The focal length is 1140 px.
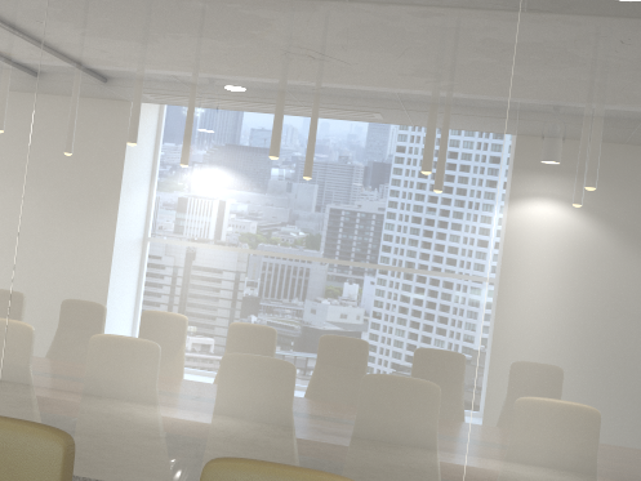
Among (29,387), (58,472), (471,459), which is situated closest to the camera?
(58,472)

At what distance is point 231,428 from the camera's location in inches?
185

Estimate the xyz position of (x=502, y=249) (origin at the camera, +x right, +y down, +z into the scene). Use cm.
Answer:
(70, 4, 458)

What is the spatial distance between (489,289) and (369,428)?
2.39 feet

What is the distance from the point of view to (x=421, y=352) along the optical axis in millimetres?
4607

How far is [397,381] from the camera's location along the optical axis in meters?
4.61

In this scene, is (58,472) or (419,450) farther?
(419,450)

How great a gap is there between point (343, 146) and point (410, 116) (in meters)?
0.29

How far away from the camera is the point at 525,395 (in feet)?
14.9

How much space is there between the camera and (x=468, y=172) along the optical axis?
4612 mm

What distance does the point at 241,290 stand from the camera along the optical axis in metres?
4.73

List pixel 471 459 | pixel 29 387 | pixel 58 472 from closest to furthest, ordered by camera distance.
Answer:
1. pixel 58 472
2. pixel 471 459
3. pixel 29 387

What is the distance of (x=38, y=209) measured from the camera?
489 cm

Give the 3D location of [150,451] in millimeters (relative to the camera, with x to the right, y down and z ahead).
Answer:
(-713, 889, 4756)

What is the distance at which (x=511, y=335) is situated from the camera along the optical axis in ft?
14.9

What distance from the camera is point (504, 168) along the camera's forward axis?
459 centimetres

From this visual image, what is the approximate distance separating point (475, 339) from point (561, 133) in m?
0.87

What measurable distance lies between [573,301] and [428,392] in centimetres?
66

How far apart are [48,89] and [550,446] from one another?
2.55m

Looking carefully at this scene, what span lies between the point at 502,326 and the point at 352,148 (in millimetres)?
920

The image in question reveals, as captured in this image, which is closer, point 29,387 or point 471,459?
point 471,459

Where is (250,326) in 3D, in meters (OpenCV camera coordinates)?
(-0.29, 0.36, 4.72)

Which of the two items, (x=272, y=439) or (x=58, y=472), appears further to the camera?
(x=272, y=439)
